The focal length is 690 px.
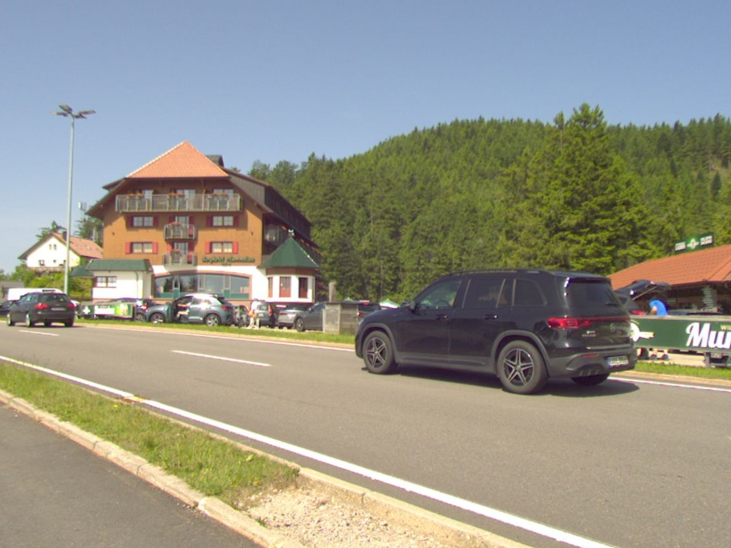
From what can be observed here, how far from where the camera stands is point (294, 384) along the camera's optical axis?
1021cm

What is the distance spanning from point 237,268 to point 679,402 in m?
68.8

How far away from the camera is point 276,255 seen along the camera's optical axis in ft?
246

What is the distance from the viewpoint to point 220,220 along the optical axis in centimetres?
7606

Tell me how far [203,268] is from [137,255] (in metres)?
7.97

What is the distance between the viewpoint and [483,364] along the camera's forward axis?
9.63 m

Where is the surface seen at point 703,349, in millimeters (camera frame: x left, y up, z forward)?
(-5548, -1204, 11525)

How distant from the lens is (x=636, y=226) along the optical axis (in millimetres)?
65990

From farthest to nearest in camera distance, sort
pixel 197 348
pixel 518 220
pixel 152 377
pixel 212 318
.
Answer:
pixel 518 220, pixel 212 318, pixel 197 348, pixel 152 377

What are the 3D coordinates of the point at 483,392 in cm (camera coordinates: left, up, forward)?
(-161, -158, 956)

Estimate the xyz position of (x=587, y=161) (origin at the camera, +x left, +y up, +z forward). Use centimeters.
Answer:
(-2029, 1005, 6378)

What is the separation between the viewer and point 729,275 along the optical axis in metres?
37.0

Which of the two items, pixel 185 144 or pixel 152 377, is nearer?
pixel 152 377

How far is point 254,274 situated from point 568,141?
3480cm

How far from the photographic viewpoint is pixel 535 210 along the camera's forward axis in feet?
222

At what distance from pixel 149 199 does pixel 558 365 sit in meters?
71.6

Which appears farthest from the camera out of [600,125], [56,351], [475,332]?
[600,125]

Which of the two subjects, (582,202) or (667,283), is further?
(582,202)

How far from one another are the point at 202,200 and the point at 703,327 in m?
67.3

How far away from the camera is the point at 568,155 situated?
6609cm

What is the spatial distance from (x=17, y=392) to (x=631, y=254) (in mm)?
64221

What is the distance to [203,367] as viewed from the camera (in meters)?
12.4

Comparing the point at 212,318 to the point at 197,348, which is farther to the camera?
the point at 212,318
